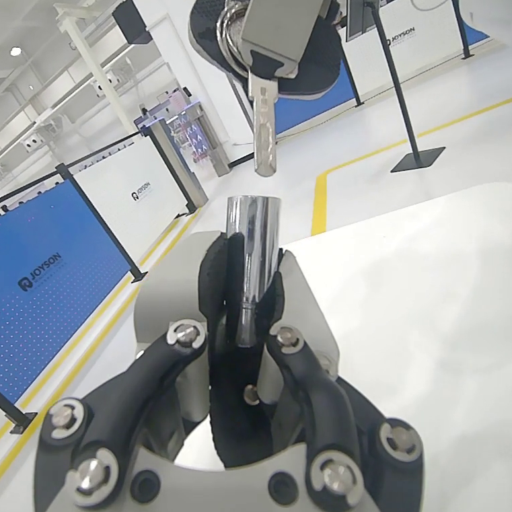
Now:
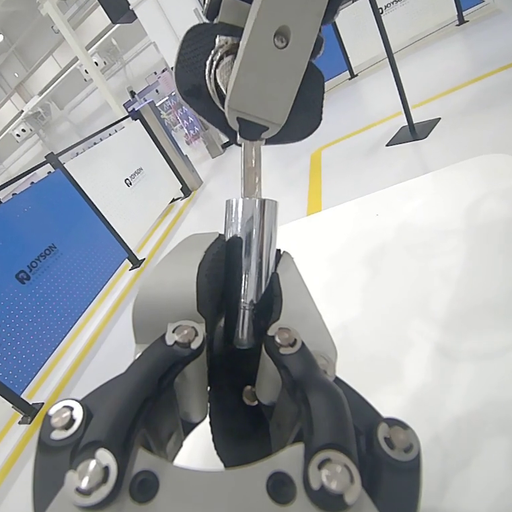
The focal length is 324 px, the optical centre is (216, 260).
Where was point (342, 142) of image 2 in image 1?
[347, 166]
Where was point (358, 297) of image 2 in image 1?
[362, 314]
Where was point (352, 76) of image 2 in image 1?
[359, 103]
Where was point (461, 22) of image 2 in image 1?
[467, 56]
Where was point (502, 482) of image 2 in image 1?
[503, 500]
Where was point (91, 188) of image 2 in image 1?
[98, 200]
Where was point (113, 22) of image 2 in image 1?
[129, 42]
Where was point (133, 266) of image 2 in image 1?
[135, 278]
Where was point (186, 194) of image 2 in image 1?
[191, 211]
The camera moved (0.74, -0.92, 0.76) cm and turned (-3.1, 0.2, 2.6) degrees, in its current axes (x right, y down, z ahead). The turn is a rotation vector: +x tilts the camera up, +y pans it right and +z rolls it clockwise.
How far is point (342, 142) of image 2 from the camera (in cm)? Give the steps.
Match in image 1: (347, 166)
Lens distortion: small
With the camera's turn undone = (347, 166) rotated by (3.1, -0.2, -2.6) degrees = (343, 141)
Disparity in x = 343 − 342 = 1 px, too small to triangulate
Depth by eye ≈ 273.8 cm
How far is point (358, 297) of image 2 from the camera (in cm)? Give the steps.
Match in image 1: (362, 314)
Lens distortion: small
With the camera's turn undone = (362, 314) rotated by (3.1, -0.2, -2.6) degrees = (362, 289)
Disparity in y = 289 − 297 = -8 px, too small to triangulate
Depth by eye ≈ 44.6 cm
